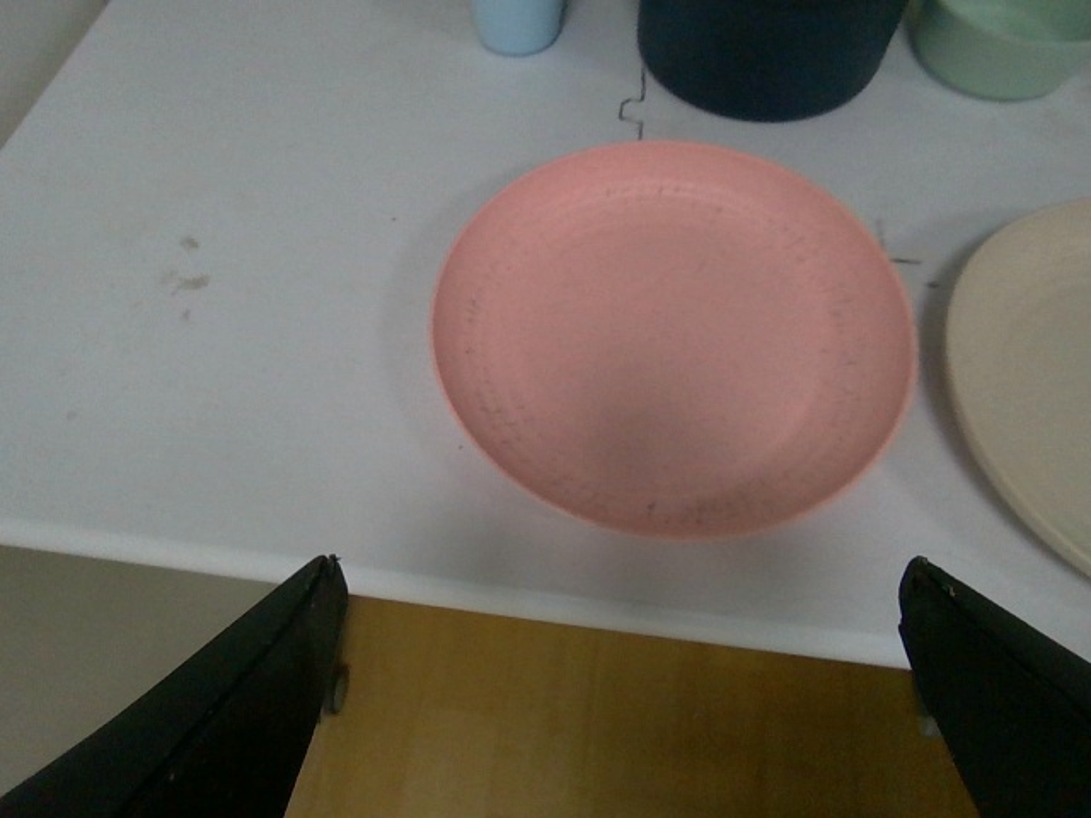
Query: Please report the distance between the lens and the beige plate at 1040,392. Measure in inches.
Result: 12.5in.
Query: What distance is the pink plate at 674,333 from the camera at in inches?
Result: 13.6in.
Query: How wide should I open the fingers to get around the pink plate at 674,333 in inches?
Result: 8.7in.
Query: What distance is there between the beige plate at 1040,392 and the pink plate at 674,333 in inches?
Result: 6.8in.
